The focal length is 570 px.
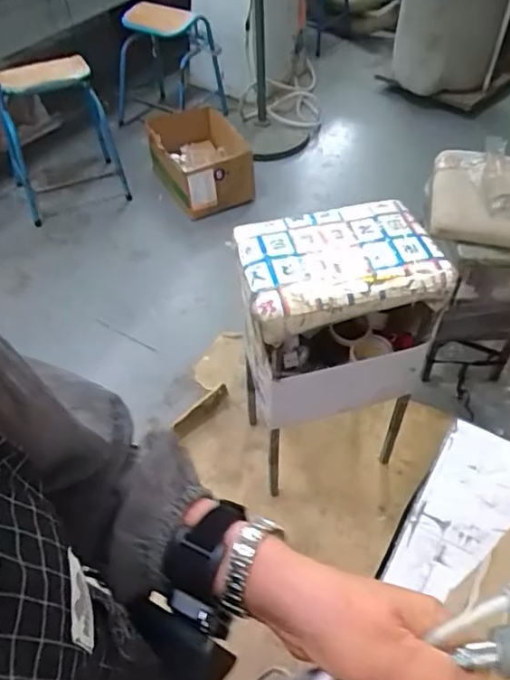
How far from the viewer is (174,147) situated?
261.3 cm

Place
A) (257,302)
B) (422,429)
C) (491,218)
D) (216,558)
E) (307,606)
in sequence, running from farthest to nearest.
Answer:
(422,429) → (491,218) → (257,302) → (216,558) → (307,606)

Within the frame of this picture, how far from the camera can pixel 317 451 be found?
63.24 inches

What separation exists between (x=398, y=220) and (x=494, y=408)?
84.6 centimetres

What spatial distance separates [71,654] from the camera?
0.28m

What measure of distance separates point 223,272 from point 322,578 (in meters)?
1.85

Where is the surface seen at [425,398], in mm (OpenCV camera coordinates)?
(521, 178, 1737)

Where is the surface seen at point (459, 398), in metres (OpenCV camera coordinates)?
(0.623, 0.177, 1.724)

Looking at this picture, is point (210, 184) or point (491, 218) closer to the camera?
point (491, 218)

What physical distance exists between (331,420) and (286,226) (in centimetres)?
73.7

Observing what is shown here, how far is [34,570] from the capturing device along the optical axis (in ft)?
0.87

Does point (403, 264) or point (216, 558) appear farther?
point (403, 264)

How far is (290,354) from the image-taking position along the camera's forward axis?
1205 mm

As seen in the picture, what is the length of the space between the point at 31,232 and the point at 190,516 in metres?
2.25

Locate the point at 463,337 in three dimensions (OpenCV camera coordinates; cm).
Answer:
(58.4, -0.7, 158.5)

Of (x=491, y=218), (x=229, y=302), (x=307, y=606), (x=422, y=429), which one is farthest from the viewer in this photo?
(x=229, y=302)

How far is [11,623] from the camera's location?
24.2 centimetres

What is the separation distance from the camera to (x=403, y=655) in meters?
0.28

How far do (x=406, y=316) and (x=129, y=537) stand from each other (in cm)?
99.4

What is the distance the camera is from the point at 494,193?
4.391 feet

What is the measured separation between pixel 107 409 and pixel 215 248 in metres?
1.81

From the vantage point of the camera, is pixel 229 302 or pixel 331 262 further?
pixel 229 302

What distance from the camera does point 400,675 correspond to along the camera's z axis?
0.28 m
